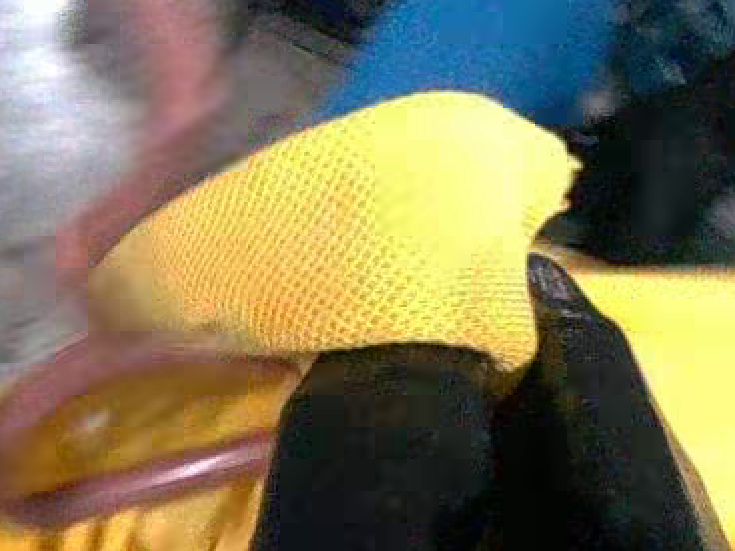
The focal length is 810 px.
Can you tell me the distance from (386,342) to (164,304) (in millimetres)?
24

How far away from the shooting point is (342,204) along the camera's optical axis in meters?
0.063

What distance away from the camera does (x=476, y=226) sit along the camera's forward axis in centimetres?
6.5

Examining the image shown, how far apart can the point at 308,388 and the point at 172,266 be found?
0.062 ft

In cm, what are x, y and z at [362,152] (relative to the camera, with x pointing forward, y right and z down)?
(6.4, 0.0, -1.0)

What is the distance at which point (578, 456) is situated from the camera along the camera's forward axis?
59 millimetres

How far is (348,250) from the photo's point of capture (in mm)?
63

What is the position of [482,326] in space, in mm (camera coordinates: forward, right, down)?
(63, 9, 4)

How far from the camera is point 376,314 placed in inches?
2.45

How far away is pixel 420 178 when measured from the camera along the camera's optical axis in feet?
0.210

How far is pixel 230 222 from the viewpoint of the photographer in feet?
0.218

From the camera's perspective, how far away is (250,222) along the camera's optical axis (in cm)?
6.6

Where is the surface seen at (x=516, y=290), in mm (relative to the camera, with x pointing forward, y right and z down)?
(66, 12, 1)

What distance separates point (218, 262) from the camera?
6.8cm
